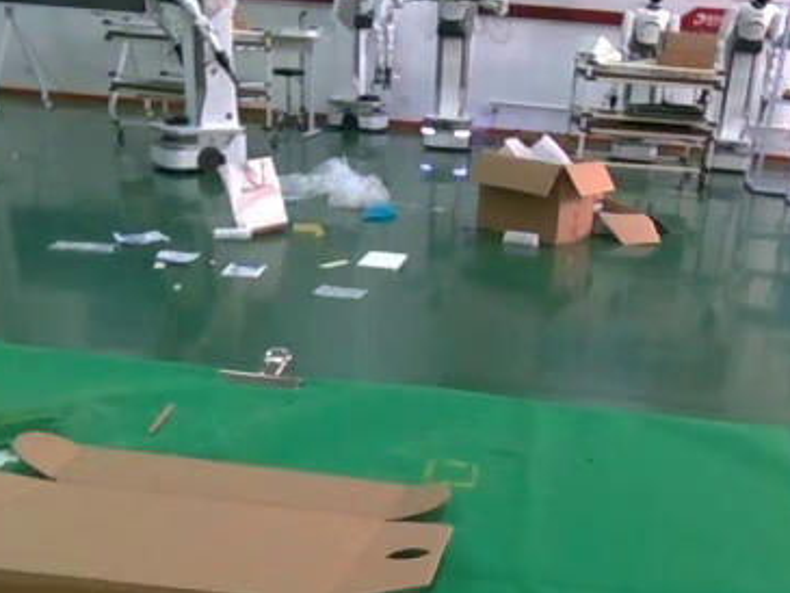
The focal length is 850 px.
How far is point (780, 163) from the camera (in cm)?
561.0
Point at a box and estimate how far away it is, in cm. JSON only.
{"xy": [685, 48], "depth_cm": 542.5}
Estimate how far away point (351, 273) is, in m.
3.719
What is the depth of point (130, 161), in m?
5.252
